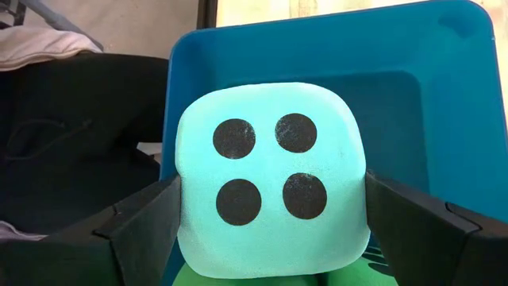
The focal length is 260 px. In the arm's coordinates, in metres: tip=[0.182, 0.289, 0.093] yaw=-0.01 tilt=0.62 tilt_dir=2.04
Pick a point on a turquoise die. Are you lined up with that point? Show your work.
Turquoise die: pixel (271, 156)
Where the gripper would land, going straight down: (277, 185)
Offset right in the picture ≈ 0.000 m
Offset up in the picture ≈ 0.011 m
Picture right, in the arm's axes = (cos(yaw), sin(yaw)) = (cos(-0.01), sin(-0.01)) = (1.000, -0.010)
Picture up, in the arm's axes = (-sin(yaw), cos(yaw)) = (0.010, 1.000)
Move = offset right × picture right + offset up × picture up = 0.000 × (1.000, -0.010) + 0.011 × (0.010, 1.000) = (0.000, 0.011) m
New position = tip + move = (0.182, 0.289) + (0.000, 0.011) = (0.182, 0.300) m
Distance to move = √(0.000² + 0.011²) = 0.011 m
Lined up (within 0.02 m)? 0.011 < 0.02, so yes
